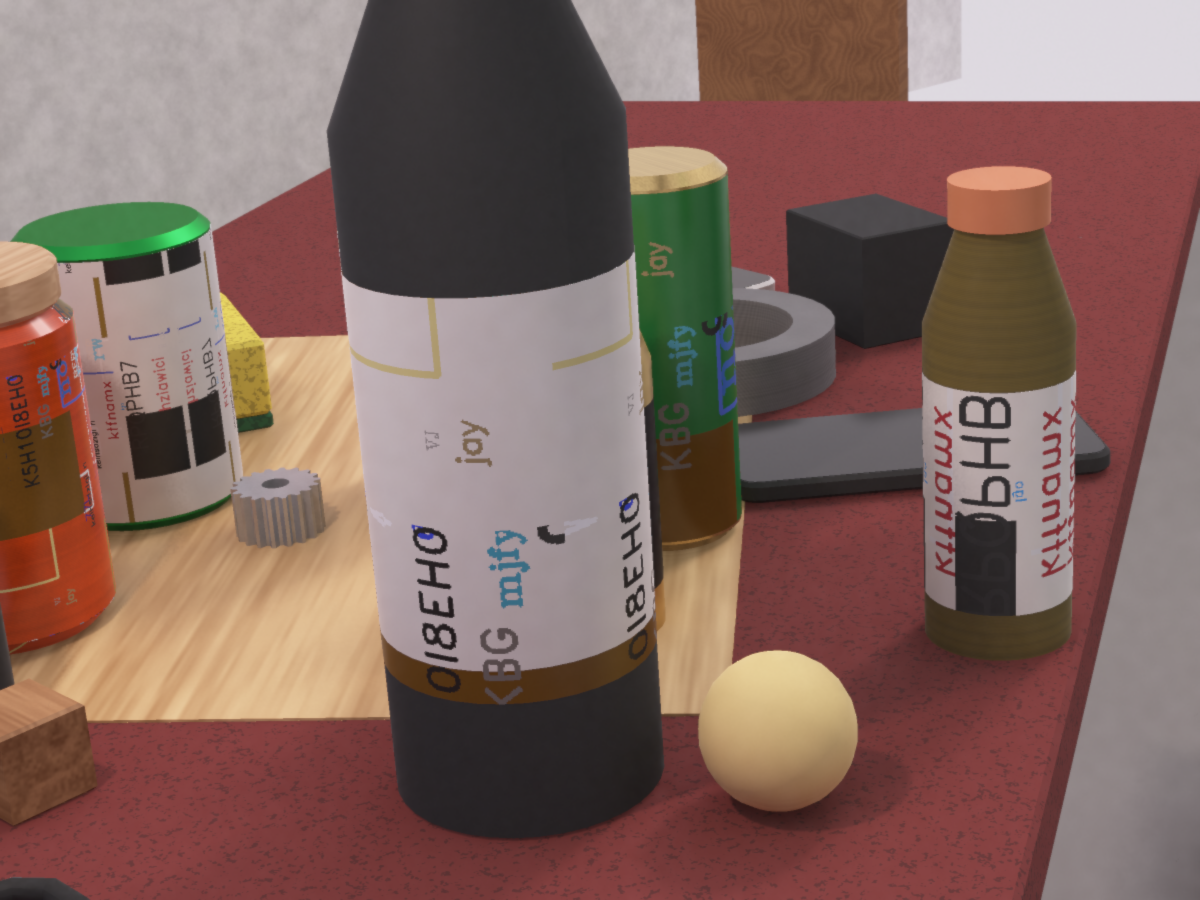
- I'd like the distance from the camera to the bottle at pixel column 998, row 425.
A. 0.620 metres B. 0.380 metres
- A. 0.620 metres
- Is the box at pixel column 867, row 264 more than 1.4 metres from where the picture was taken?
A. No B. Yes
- A. No
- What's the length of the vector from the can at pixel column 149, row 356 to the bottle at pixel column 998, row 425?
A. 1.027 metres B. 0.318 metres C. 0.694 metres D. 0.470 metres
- B. 0.318 metres
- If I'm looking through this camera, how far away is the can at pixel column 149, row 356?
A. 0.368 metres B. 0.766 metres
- B. 0.766 metres
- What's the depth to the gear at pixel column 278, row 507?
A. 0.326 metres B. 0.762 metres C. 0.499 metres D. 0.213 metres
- B. 0.762 metres
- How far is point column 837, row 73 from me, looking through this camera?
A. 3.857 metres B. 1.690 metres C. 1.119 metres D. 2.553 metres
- A. 3.857 metres
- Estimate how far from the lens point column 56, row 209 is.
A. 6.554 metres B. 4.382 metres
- B. 4.382 metres
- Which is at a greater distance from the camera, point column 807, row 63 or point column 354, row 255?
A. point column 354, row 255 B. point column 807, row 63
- B. point column 807, row 63
